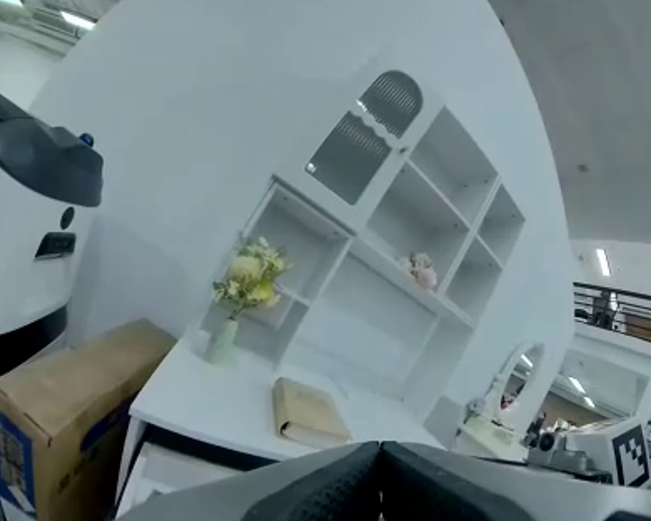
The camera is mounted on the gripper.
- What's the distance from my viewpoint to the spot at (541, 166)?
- Depth: 149.7 centimetres.
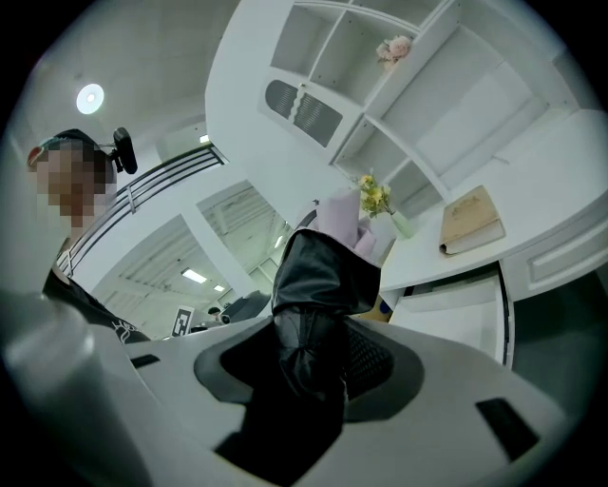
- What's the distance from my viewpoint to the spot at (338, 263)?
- Depth: 10.1 centimetres.
